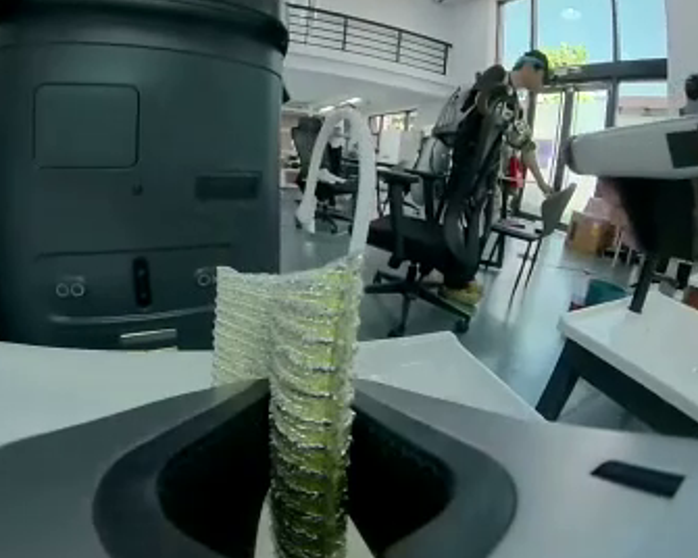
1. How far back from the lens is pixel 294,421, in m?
0.090 m
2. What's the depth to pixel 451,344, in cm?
52.4 cm
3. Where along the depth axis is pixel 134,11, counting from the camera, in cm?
26.9 cm
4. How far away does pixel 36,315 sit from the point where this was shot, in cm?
35.5 cm
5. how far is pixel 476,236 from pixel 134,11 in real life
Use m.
1.341 m
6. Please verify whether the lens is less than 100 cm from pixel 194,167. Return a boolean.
true
